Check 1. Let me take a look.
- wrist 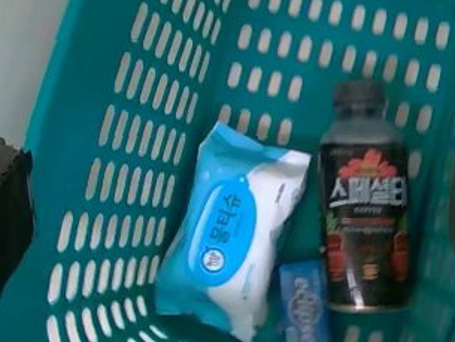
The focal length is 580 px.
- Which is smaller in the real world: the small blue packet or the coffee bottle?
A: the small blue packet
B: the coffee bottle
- A
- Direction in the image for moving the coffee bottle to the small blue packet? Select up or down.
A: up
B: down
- B
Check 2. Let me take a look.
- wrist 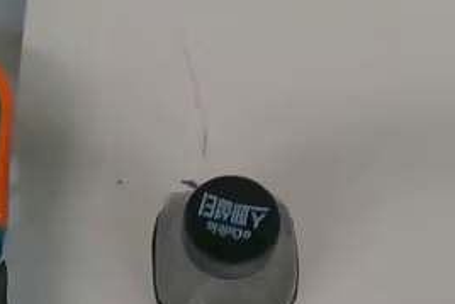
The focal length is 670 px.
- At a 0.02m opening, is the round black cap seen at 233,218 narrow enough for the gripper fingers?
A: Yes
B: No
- B
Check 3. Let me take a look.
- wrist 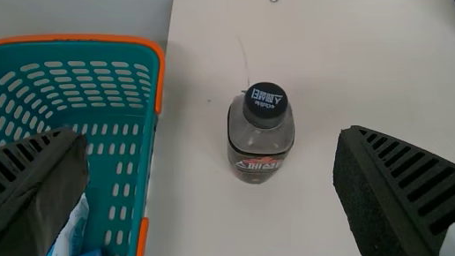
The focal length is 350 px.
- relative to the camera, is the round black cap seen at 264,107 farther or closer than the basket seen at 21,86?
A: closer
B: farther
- A
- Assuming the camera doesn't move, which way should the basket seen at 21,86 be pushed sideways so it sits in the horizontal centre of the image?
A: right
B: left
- A
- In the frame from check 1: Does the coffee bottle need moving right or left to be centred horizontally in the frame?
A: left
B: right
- A
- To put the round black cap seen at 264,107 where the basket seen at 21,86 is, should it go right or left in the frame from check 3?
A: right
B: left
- B
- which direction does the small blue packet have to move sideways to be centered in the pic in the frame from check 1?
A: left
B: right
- A
